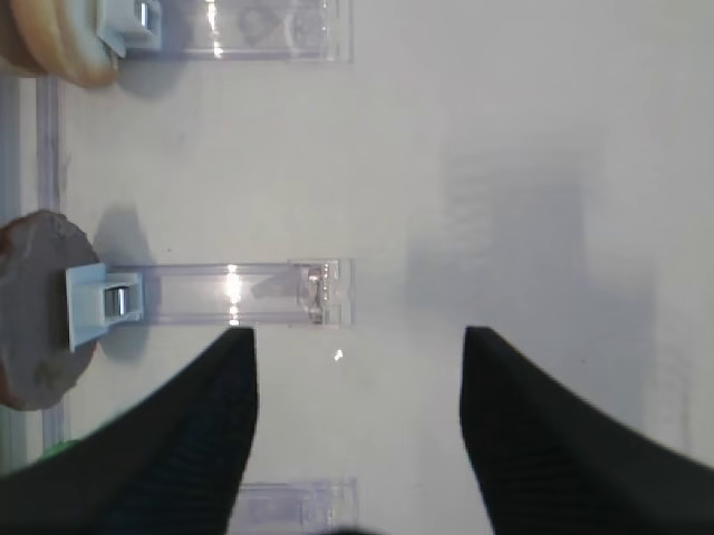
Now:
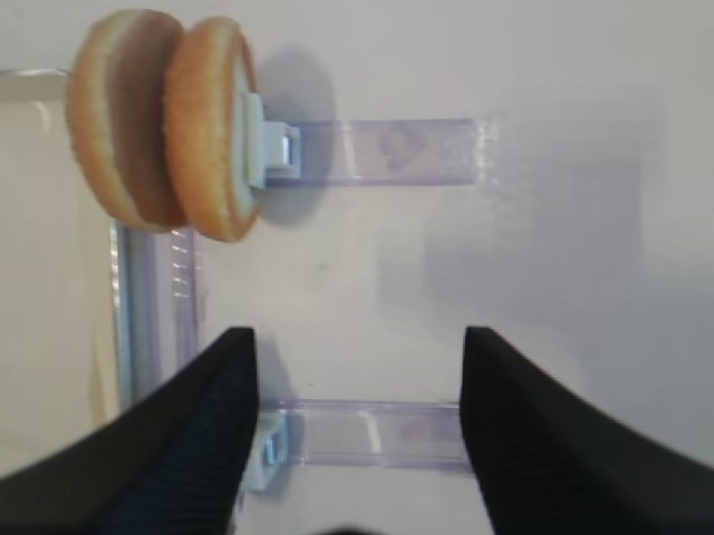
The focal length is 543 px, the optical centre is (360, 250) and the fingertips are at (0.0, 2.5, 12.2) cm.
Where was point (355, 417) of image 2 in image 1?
[209, 278]
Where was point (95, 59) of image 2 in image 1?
out of view
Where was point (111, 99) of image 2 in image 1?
out of view
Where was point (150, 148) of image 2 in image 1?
out of view
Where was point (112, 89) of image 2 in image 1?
out of view
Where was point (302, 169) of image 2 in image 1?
[163, 43]
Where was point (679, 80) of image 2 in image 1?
out of view
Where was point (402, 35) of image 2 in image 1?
out of view
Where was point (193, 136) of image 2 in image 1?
out of view
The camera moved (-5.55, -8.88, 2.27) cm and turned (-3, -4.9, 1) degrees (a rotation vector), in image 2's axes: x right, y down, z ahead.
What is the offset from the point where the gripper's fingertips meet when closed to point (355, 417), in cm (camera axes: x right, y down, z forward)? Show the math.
Match in image 1: (209, 278)
Lens distortion: small
Corrected for the turn = (209, 278) rotated by (3, 4.9, -1) degrees = (258, 251)
Disparity in y = 251 − 417 = -166 px
Pixels from centre = 251 − 250 = 1 px
Depth = (focal length × move down − pixels from centre × move ahead) ÷ disparity = (543 × (-8.88) − 1 × 2.27) ÷ (-166) = (-4821.84 − 2.27) ÷ (-166) = -4824.11 ÷ (-166) = 29.1 cm
Right of the camera = (x − centre x) × depth ÷ focal length = (355 − 360) × 29.1 ÷ 543 = -0.3 cm
Down from the camera = (y − centre y) × depth ÷ focal length = (417 − 250) × 29.1 ÷ 543 = 8.9 cm
From the fingertips = (right, down, depth) − fingertips = (-0.3, 8.9, 29.1) − (0.0, 2.5, 12.2) = (-0.3, 6.4, 16.9) cm
Between the fingers? no
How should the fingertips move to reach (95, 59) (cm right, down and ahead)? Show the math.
Match in image 1: out of view, so can't triangulate
Depth by eye ≈ 19.7 cm
Right of the camera = (x − centre x) × depth ÷ focal length = (95 − 360) × 19.7 ÷ 543 = -9.6 cm
Down from the camera = (y − centre y) × depth ÷ focal length = (59 − 250) × 19.7 ÷ 543 = -6.9 cm
From the fingertips = (right, down, depth) − fingertips = (-9.6, -6.9, 19.7) − (0.0, 2.5, 12.2) = (-9.6, -9.4, 7.5) cm
Between the fingers? no
